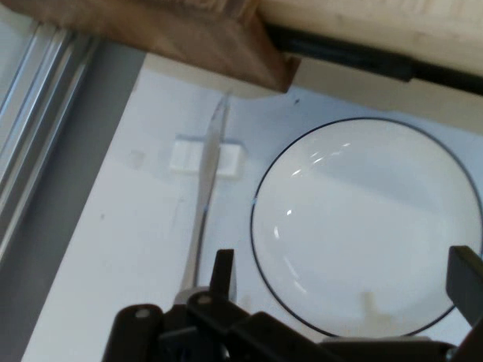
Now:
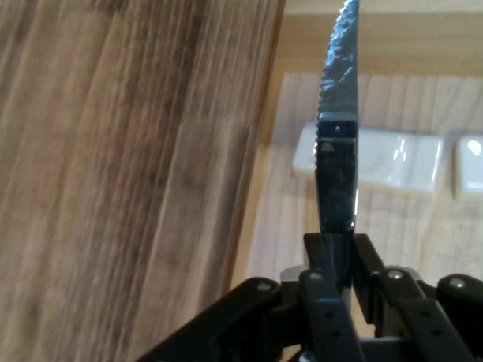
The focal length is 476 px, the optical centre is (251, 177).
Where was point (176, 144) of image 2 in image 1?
out of view
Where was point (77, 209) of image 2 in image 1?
out of view
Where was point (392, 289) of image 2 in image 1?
on the gripper
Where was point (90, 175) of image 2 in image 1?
out of view
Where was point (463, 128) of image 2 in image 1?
out of view
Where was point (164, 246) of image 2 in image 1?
out of view
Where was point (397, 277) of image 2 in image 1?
on the gripper
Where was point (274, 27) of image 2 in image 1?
out of view
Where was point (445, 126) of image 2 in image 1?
out of view
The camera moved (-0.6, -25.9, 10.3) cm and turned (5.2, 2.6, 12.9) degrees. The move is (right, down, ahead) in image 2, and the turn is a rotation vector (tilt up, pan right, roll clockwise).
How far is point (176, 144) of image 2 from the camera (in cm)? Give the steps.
Same point in image 1: out of view, so can't triangulate
Depth ≈ 30.1 cm
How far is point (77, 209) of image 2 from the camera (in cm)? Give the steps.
Same point in image 1: out of view, so can't triangulate
Depth ≈ 31.3 cm
